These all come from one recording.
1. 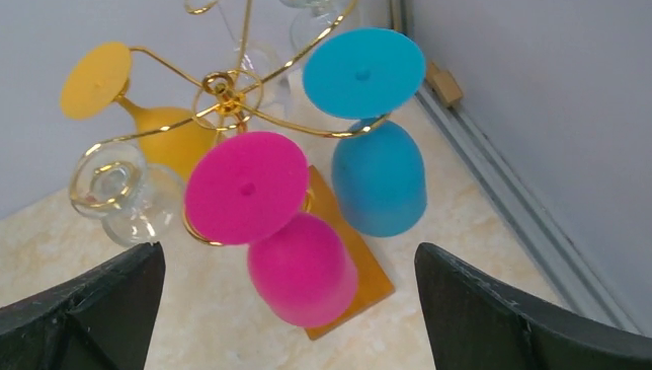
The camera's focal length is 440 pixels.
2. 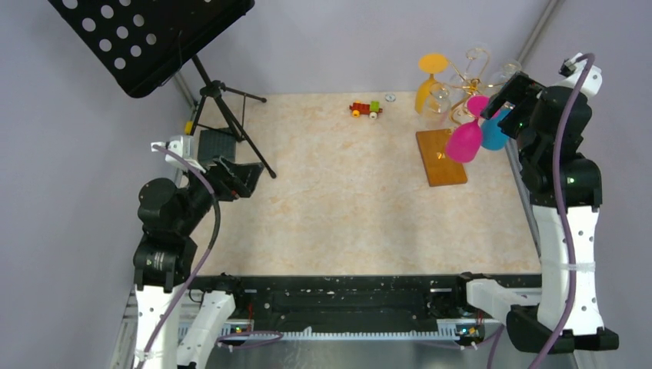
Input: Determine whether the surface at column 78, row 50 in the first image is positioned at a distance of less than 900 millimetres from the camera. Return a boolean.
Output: true
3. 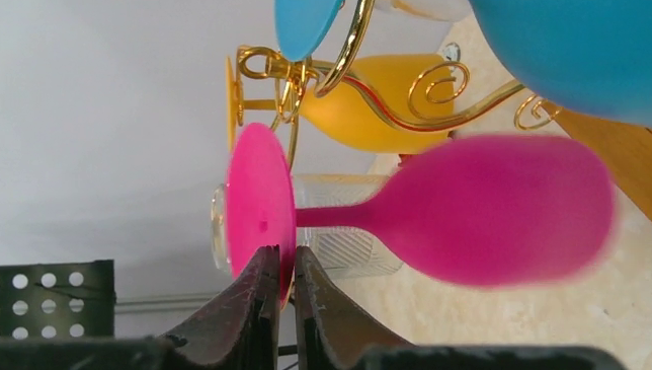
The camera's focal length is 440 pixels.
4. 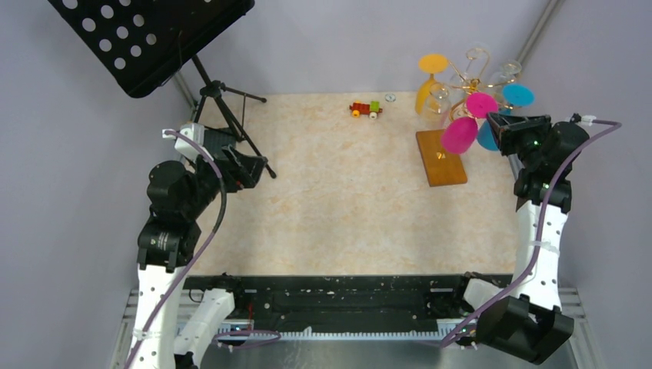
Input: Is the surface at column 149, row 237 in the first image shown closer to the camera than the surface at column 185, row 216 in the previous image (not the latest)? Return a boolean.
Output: true
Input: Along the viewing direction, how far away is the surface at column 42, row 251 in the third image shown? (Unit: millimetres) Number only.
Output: 808
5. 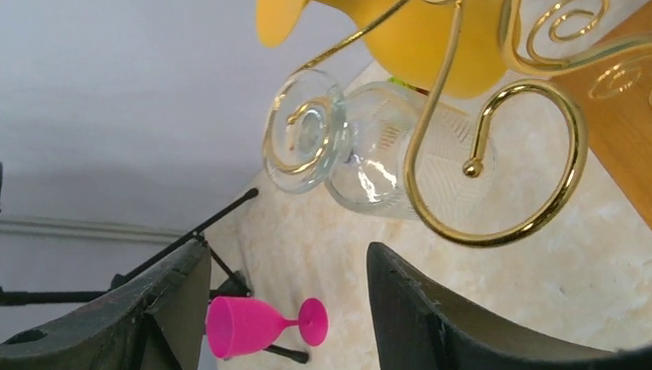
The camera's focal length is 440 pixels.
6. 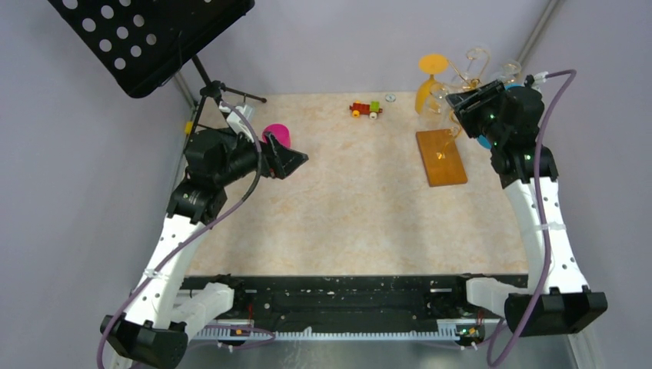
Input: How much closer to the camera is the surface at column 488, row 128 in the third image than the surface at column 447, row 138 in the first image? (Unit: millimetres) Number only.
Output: 96
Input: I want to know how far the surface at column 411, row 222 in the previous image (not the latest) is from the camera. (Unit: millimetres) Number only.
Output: 580
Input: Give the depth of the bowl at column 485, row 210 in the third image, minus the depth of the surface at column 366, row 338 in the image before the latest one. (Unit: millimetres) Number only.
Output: -439
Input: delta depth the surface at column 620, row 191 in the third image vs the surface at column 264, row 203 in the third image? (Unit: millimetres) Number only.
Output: 236
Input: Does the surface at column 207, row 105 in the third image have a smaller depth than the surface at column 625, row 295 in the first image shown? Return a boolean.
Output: false
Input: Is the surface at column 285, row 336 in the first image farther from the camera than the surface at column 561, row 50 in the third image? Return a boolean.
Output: true
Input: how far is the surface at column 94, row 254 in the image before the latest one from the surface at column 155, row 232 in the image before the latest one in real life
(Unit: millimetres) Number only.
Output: 146
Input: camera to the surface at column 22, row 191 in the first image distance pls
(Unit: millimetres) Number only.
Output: 714
